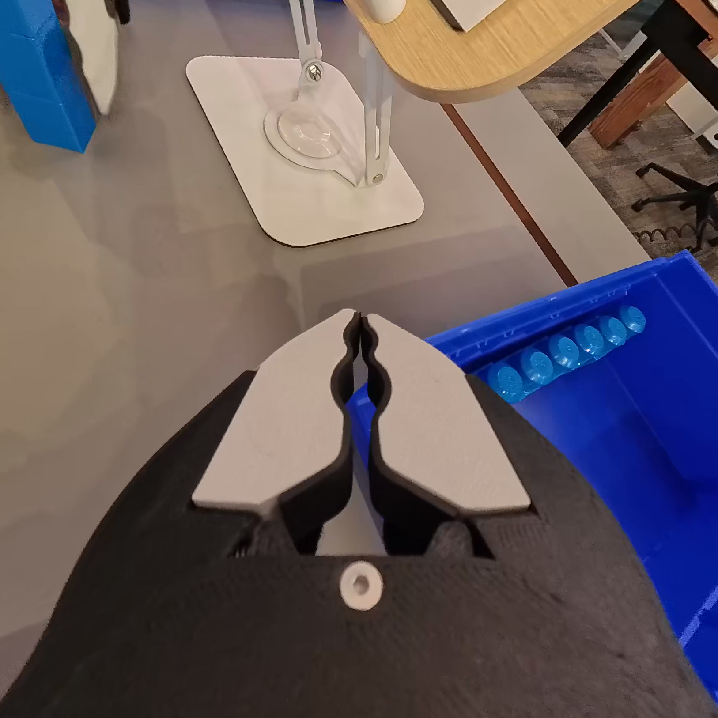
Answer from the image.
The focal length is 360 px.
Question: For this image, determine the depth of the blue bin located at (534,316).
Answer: Estimated at 8.5 inches.

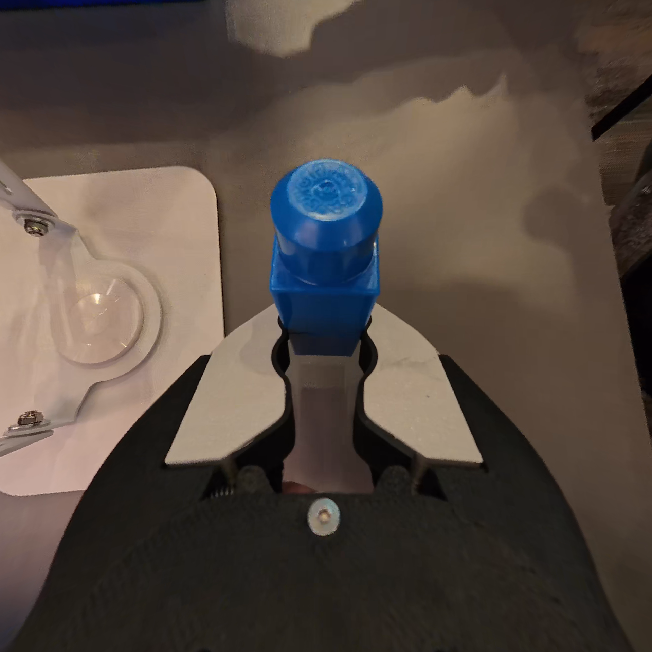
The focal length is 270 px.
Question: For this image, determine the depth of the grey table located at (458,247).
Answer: Estimated at 8.1 inches.

